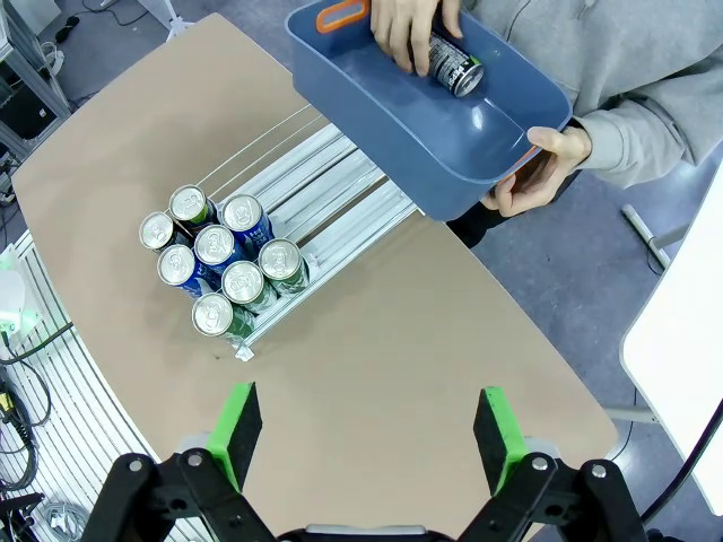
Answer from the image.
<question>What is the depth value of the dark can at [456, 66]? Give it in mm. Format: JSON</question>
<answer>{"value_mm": 407}</answer>
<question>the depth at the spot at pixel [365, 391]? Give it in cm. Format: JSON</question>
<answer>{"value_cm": 58.9}</answer>
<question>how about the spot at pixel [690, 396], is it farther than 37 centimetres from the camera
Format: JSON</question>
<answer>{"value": true}</answer>
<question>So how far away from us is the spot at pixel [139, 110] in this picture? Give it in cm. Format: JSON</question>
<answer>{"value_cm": 67.2}</answer>
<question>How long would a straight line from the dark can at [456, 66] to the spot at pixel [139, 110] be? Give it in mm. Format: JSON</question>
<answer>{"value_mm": 615}</answer>
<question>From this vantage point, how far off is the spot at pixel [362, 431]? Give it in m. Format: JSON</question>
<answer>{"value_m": 0.576}</answer>
